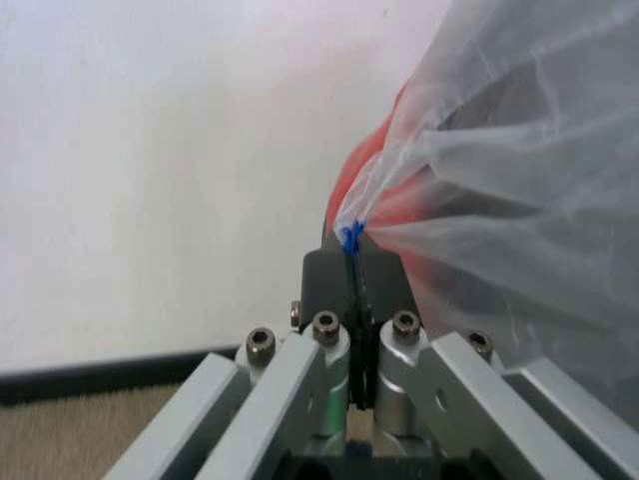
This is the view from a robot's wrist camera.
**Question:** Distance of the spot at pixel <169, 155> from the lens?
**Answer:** Roughly 406 millimetres.

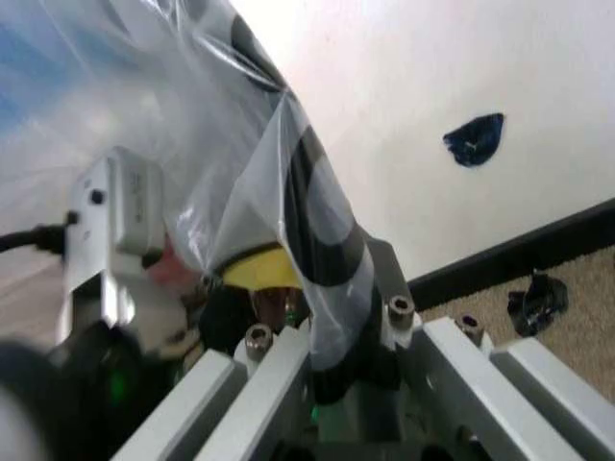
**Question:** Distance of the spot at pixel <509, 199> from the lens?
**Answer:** Roughly 407 millimetres.

